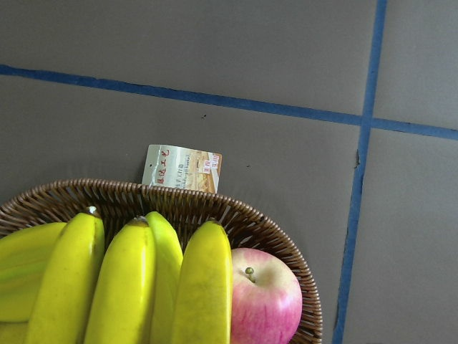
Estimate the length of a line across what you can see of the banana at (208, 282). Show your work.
Physical size ≈ 2.9 cm
Edge pixels: (179, 281), (232, 284)
Size in the image = √((232 - 179)² + (284 - 281)²) = 53 px
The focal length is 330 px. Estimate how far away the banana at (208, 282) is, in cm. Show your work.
Depth = focal length × physical size / size in the image = 330 × 2.9 / 53 = 18.1 cm
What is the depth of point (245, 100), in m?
0.324
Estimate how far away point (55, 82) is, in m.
0.321
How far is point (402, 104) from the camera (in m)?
0.327
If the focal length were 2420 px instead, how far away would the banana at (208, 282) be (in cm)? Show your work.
Depth = focal length × physical size / size in the image = 2420 × 2.9 / 53 = 132.4 cm
